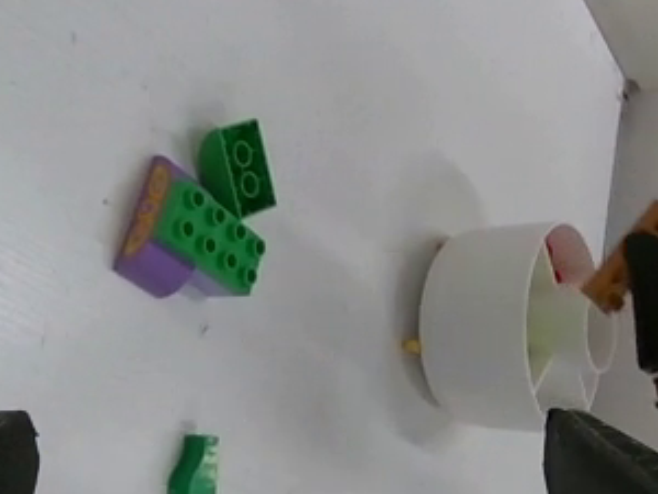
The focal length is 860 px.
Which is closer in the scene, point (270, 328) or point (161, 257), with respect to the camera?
point (161, 257)

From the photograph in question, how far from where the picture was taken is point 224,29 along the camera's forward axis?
0.471 m

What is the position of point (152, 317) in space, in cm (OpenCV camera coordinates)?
(-8.6, 3.5, 41.7)

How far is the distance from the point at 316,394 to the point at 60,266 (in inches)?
7.81

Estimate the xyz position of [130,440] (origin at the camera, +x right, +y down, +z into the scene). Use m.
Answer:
(-0.095, 0.092, 0.400)

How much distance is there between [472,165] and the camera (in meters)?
0.699

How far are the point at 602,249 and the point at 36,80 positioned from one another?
2.364 ft

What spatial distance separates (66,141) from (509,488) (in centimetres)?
51.6

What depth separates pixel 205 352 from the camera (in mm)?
445

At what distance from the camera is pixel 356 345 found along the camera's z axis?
0.557 metres

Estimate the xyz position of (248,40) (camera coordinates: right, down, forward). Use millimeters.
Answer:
(-44, -113, 487)

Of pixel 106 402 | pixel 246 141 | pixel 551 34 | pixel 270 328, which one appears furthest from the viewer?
pixel 551 34

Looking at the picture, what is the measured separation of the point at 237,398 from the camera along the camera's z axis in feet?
1.516

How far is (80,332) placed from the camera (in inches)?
15.05

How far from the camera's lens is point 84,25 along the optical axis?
0.395m

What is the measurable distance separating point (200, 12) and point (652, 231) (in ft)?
0.858

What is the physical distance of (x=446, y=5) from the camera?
0.674m

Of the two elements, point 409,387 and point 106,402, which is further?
point 409,387

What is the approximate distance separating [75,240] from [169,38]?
0.119 m

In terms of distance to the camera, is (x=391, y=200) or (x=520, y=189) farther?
(x=520, y=189)

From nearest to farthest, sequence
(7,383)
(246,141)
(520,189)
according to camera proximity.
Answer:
1. (7,383)
2. (246,141)
3. (520,189)

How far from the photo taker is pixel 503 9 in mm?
760

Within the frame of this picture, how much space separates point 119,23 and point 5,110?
3.15 inches
